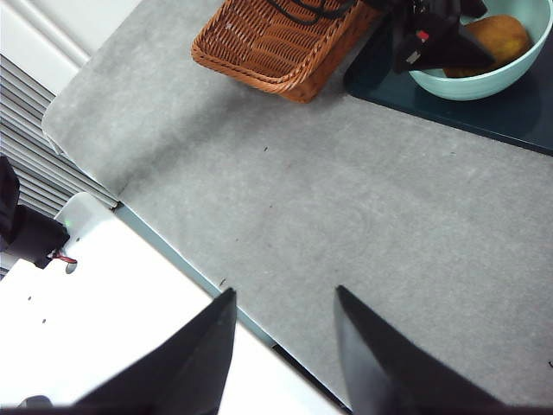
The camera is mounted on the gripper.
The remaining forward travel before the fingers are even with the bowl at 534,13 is 25.6 cm.
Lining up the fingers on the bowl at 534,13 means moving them 21.0 cm to the right and 10.5 cm up.
